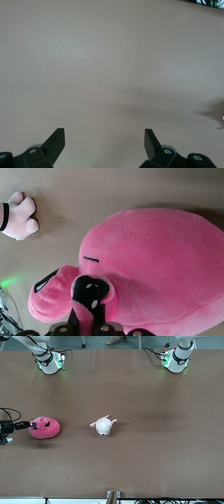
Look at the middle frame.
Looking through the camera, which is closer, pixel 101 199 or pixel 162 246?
pixel 162 246

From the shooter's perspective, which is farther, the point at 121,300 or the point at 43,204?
the point at 43,204

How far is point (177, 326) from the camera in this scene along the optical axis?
17.0cm

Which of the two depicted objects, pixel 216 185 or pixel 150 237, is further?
pixel 216 185

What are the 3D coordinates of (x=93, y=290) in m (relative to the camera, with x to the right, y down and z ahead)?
(-0.014, 0.028, 0.142)

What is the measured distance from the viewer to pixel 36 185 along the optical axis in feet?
1.466

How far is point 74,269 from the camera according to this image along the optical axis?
0.635 ft

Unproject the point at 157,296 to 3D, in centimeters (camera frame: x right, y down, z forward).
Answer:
(3.8, 3.8, 16.8)

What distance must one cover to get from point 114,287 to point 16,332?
1191 millimetres

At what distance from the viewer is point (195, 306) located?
0.543ft

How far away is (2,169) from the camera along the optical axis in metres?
0.528

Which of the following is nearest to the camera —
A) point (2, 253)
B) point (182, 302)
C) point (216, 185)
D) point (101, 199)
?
point (182, 302)

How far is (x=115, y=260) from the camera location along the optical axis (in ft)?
0.587

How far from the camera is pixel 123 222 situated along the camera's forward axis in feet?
0.683

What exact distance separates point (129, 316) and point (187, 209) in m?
0.158

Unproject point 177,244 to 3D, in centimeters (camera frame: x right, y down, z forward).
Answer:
(5.8, -0.7, 17.6)

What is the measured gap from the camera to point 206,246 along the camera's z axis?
0.174m

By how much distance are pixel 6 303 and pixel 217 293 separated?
120.4cm

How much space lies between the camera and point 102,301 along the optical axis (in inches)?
5.71

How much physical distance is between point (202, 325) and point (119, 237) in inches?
4.21

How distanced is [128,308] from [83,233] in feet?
0.849

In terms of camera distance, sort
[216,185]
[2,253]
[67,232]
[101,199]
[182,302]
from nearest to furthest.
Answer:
[182,302] → [216,185] → [101,199] → [67,232] → [2,253]

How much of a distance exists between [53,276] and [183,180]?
0.621ft
